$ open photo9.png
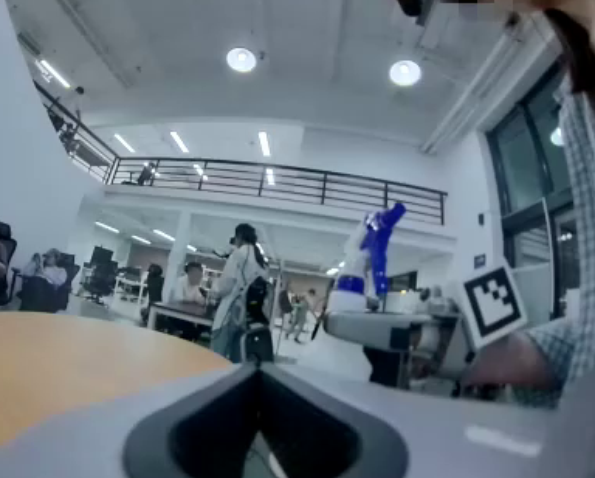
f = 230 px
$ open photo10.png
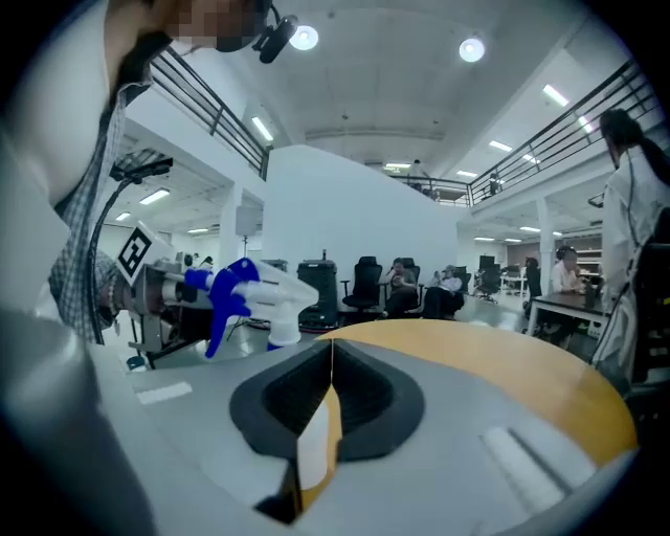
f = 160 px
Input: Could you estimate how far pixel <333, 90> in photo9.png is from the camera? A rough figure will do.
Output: Approx. 4.4 m.
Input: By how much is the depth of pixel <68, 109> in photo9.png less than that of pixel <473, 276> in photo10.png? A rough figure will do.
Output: 1.5 m.
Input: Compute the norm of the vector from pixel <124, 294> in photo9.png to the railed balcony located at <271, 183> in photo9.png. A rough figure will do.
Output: Approx. 4.8 m.
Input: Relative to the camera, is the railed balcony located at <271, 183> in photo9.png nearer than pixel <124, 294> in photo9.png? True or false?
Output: True.
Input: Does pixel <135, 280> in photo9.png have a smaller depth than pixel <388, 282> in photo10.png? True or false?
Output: False.
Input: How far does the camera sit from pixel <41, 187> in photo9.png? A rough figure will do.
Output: Approx. 1.5 m.
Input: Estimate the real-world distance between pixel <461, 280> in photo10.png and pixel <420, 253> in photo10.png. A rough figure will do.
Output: Approx. 0.8 m.
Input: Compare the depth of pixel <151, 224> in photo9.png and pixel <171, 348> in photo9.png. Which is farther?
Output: Pixel <151, 224> in photo9.png.
